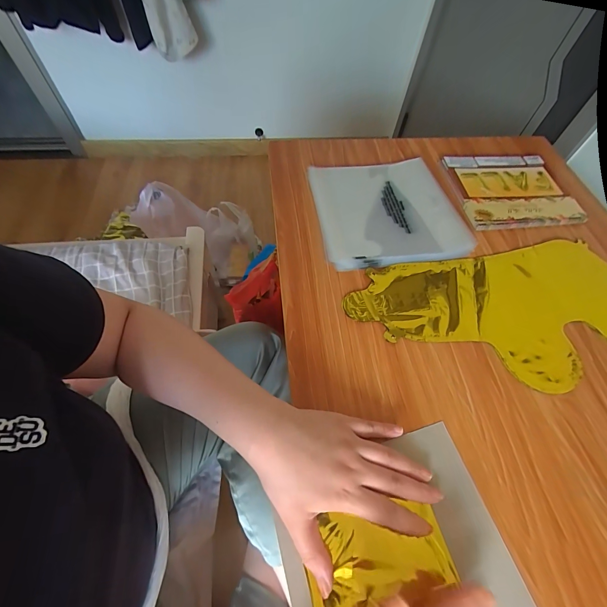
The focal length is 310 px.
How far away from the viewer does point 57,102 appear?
141.5cm

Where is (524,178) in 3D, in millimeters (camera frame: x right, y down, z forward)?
(372, -211, 514)

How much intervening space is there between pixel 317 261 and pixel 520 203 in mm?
347

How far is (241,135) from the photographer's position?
152.8cm

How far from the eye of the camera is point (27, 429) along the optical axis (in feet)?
0.643

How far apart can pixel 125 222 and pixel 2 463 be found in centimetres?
141.6

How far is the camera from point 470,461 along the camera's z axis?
307 mm

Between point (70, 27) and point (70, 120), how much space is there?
1.445 feet

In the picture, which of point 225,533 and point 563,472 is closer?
point 563,472

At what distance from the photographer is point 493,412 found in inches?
13.09

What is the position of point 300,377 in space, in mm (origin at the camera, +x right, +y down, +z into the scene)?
(-3, 84, 345)

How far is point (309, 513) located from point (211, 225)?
3.692 feet

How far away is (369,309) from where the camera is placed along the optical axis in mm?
382

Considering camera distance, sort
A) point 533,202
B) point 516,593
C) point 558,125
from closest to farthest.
point 516,593 → point 533,202 → point 558,125

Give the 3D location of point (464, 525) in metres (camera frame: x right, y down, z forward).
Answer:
(0.147, 0.203, 0.279)

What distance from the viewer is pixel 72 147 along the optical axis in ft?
5.131

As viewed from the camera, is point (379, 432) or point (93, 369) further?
point (93, 369)

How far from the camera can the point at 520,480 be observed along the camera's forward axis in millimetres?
300

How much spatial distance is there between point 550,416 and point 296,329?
0.293 meters

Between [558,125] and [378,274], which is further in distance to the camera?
[558,125]

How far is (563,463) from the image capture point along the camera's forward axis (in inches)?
12.12

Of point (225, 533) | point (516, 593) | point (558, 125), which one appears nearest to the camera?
point (516, 593)

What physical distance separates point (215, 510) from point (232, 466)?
0.615 feet
